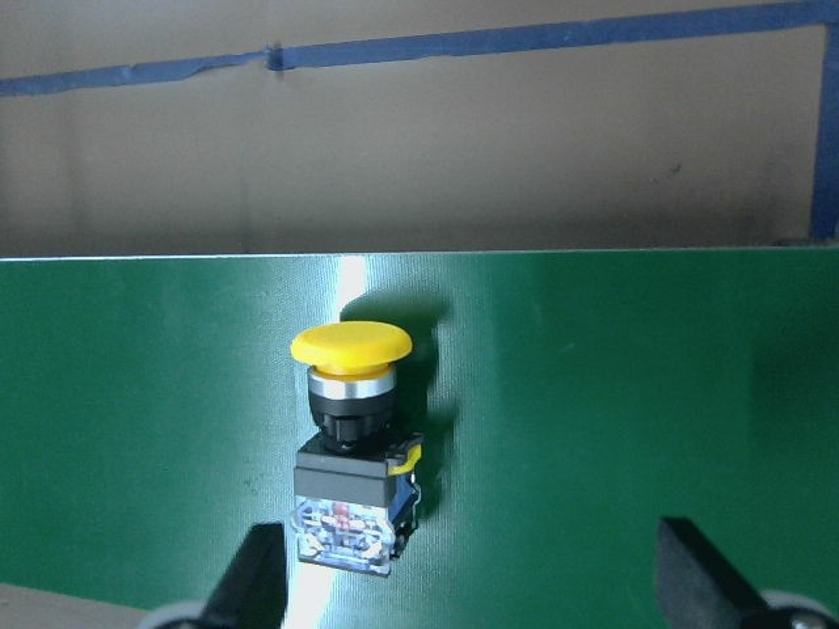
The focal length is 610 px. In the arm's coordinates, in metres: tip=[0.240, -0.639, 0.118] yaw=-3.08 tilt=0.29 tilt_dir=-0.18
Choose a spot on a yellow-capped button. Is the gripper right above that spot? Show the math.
Yellow-capped button: pixel (348, 347)
Going straight down, the gripper lands at: (500, 472)
Error right in the picture ≈ -0.042 m
Error up in the picture ≈ 0.047 m
Picture right, in the arm's axes = (cos(yaw), sin(yaw)) = (cos(-3.08), sin(-3.08)) = (-0.998, -0.062)
Picture up, in the arm's axes = (-sin(yaw), cos(yaw)) = (0.062, -0.998)
Move = error right × picture right + error up × picture up = -0.042 × (-0.998, -0.062) + 0.047 × (0.062, -0.998) = (0.045, -0.044) m
Goal = tip + move = (0.240, -0.639) + (0.045, -0.044) = (0.285, -0.683) m
Distance to move = √(0.045² + (-0.044)²) = 0.063 m
Lined up (within 0.02 m)? 0.063 ≥ 0.02, so no
